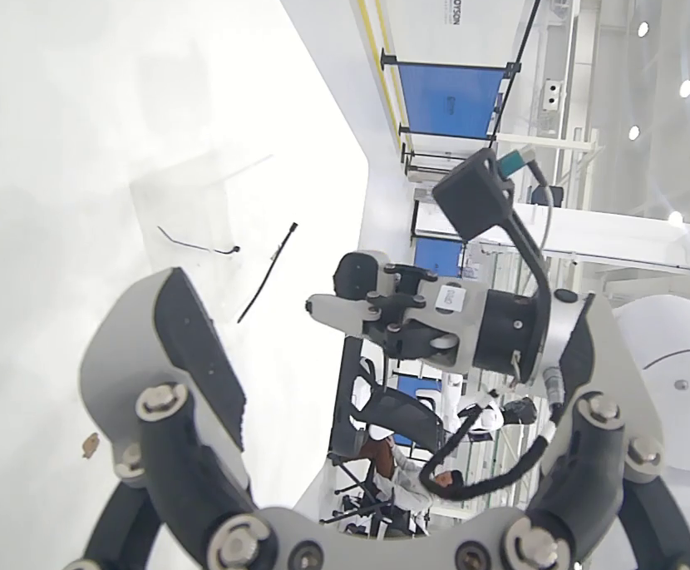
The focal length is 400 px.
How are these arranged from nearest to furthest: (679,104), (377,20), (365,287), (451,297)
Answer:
(451,297), (365,287), (377,20), (679,104)

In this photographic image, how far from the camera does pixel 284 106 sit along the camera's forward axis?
1.290ft

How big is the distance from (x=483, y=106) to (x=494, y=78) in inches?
17.27

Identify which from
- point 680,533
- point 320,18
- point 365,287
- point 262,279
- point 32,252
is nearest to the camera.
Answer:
point 680,533

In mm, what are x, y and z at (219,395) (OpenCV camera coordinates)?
(-29, 26, 97)

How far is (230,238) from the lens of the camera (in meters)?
0.34

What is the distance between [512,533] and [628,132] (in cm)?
600.7

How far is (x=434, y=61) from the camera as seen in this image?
302.3 centimetres

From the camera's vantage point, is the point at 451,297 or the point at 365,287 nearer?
the point at 451,297

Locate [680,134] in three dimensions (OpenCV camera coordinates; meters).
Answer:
(3.649, -1.656, 3.839)

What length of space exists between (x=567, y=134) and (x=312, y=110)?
5.48 meters

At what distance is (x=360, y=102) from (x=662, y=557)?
318.4 centimetres

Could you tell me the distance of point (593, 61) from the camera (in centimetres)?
454.3

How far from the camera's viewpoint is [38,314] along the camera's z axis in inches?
7.55

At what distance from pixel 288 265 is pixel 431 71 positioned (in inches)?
129.38

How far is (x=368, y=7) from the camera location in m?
2.55

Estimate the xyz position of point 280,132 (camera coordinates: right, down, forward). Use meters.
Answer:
(-0.063, -0.150, 0.396)

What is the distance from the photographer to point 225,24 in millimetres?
281

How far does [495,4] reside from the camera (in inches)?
90.58

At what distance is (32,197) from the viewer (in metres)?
0.18

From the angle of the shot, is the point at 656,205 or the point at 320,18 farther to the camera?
the point at 656,205

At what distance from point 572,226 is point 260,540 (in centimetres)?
469.2

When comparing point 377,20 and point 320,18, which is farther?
point 377,20
